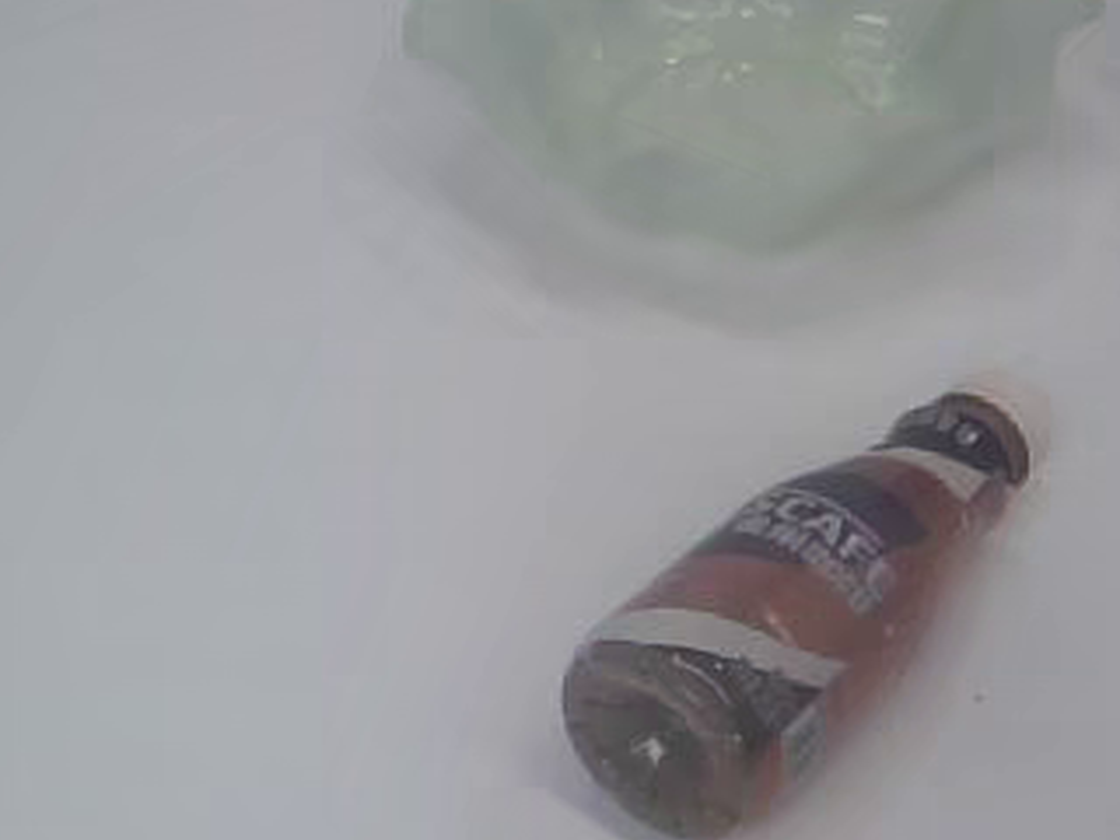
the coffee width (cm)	5.5
